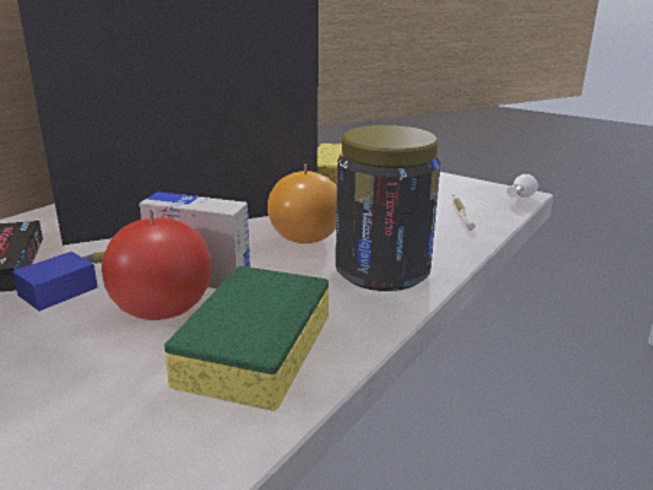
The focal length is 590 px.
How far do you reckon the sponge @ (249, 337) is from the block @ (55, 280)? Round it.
Around 19 centimetres
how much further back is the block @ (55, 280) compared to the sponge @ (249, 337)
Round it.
Around 9 centimetres
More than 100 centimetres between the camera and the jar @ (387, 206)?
No
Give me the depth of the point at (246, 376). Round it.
Around 34 centimetres
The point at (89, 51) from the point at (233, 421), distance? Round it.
Around 34 centimetres
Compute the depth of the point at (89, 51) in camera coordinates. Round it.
Around 50 centimetres
